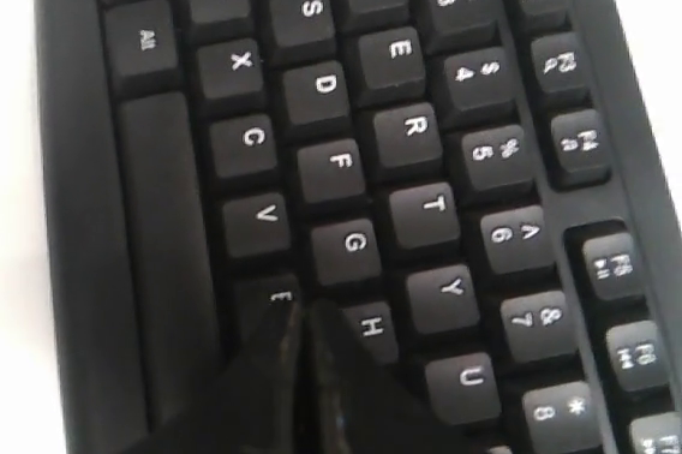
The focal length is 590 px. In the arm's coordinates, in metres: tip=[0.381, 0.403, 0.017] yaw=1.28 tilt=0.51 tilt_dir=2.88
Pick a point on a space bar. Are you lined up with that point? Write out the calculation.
Space bar: at (168, 239)
Where the gripper would land: (303, 371)
Offset right in the image ≈ -0.030 m
Offset up in the image ≈ 0.028 m
Image right, in the arm's axes = (cos(yaw), sin(yaw)) = (cos(1.28), sin(1.28)) = (0.287, 0.958)
Image up, in the arm's axes = (-sin(yaw), cos(yaw)) = (-0.958, 0.287)
Move = offset right · image right + offset up · image up = -0.030 · (0.287, 0.958) + 0.028 · (-0.958, 0.287) = (-0.035, -0.021) m
Target = tip + move = (0.381, 0.403) + (-0.035, -0.021) = (0.346, 0.382) m
Length of the move = √((-0.035)² + (-0.021)²) = 0.041 m
Lined up (within 0.02 m)? 0.041 ≥ 0.02, so no
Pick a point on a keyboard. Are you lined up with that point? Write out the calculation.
Keyboard: at (398, 131)
Where the gripper would land: (303, 371)
Offset right in the image ≈ 0.021 m
Offset up in the image ≈ 0.054 m
Image right, in the arm's axes = (cos(yaw), sin(yaw)) = (cos(1.28), sin(1.28)) = (0.287, 0.958)
Image up, in the arm's axes = (-sin(yaw), cos(yaw)) = (-0.958, 0.287)
Move = offset right · image right + offset up · image up = 0.021 · (0.287, 0.958) + 0.054 · (-0.958, 0.287) = (-0.046, 0.036) m
Target = tip + move = (0.381, 0.403) + (-0.046, 0.036) = (0.335, 0.439) m
Length of the move = √((-0.046)² + 0.036²) = 0.058 m
Lined up (within 0.02 m)? 0.058 ≥ 0.02, so no
